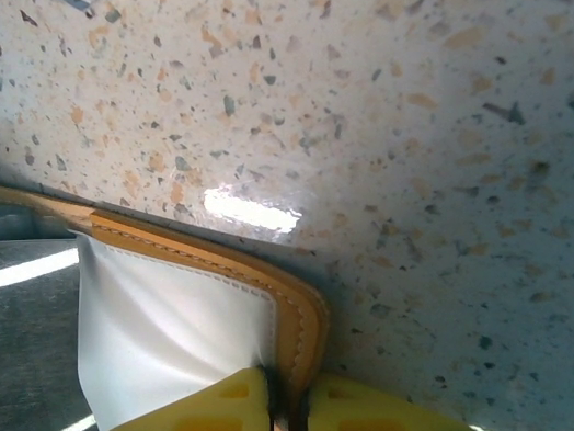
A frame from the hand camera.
| closer: the point at column 90, row 156 or the point at column 451, row 134 | the point at column 451, row 134 |
| the point at column 548, row 405 observed depth | 7 centimeters |
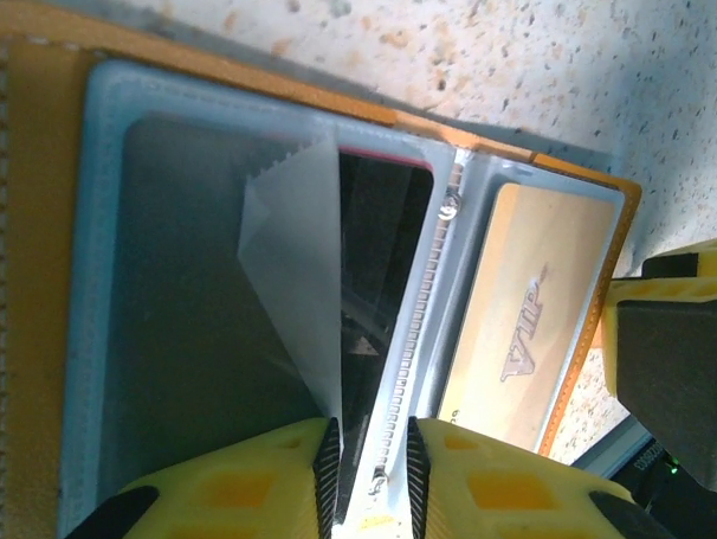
| closer: the point at column 298, row 376 or the point at column 518, row 305 | the point at column 298, row 376 |
| the point at column 78, row 186 observed depth | 6 centimeters |
